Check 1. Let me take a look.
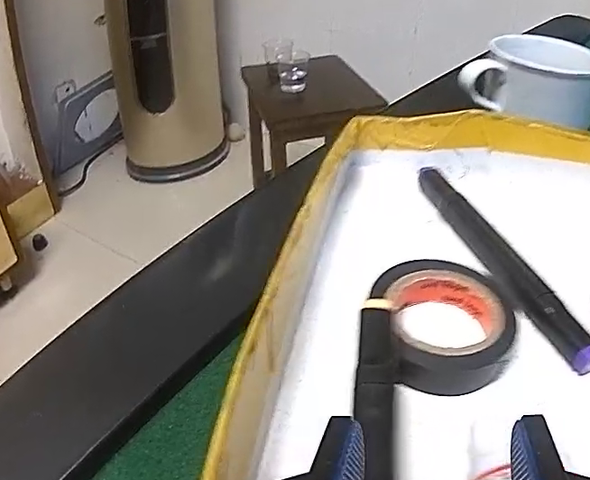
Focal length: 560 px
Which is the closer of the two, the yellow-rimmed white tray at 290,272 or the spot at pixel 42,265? yellow-rimmed white tray at 290,272
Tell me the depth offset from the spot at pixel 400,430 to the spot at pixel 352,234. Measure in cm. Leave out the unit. 8.2
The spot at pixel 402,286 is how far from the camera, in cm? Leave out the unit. 20.8
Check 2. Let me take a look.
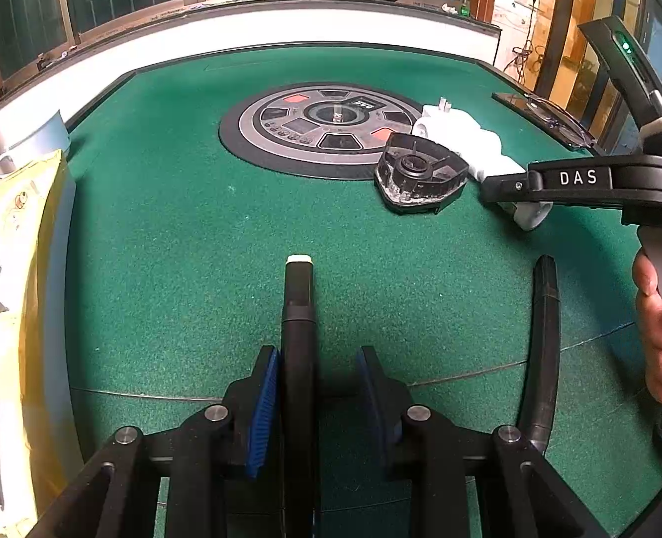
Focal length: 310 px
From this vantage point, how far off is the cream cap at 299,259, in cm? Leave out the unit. 15.6
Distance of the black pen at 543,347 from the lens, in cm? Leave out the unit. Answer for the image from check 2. 12.0
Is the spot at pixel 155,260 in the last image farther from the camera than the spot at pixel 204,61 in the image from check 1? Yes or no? No
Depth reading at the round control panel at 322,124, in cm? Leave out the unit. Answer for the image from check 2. 26.2
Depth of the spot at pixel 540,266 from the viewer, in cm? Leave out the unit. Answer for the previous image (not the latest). 23.7
